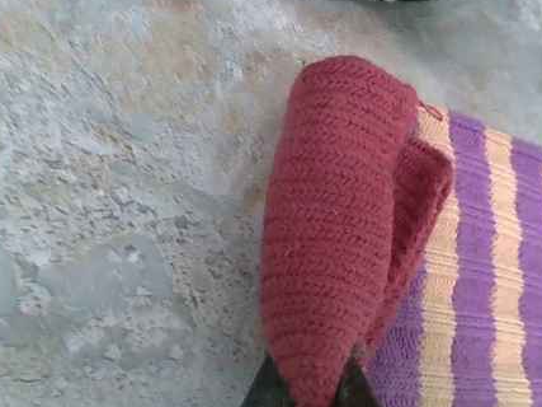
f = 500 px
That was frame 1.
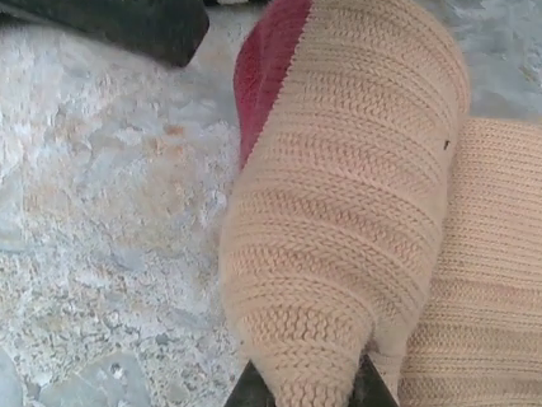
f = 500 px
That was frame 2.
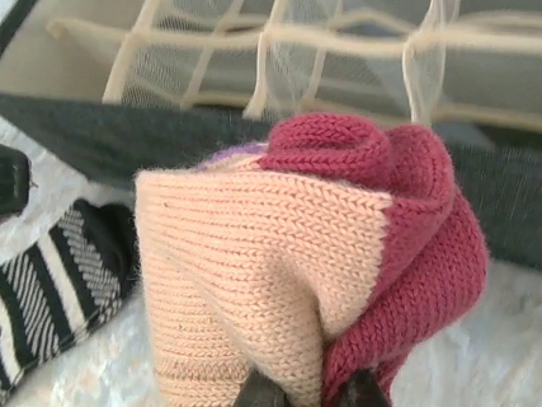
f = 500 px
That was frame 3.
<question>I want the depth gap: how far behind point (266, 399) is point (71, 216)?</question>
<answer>264 mm</answer>
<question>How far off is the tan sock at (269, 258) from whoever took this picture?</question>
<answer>78 mm</answer>
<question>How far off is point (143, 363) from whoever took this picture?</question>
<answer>287 mm</answer>
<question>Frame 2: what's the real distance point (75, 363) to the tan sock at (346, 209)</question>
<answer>73 mm</answer>
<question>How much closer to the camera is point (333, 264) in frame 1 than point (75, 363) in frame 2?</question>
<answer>31 mm</answer>
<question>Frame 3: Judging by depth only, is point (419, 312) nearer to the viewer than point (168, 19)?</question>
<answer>yep</answer>
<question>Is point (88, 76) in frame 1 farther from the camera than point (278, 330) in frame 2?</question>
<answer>yep</answer>
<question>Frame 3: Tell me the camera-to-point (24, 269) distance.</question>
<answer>337 mm</answer>
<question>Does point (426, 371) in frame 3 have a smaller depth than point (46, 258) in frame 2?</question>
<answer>nope</answer>
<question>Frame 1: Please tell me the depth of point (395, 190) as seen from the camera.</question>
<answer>101 mm</answer>
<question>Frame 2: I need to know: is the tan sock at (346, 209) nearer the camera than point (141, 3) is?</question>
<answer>yep</answer>
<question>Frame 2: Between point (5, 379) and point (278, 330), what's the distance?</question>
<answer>71 mm</answer>
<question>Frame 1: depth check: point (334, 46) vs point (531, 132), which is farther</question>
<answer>point (531, 132)</answer>
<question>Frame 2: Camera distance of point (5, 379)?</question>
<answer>112 mm</answer>
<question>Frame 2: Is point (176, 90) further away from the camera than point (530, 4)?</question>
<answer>nope</answer>
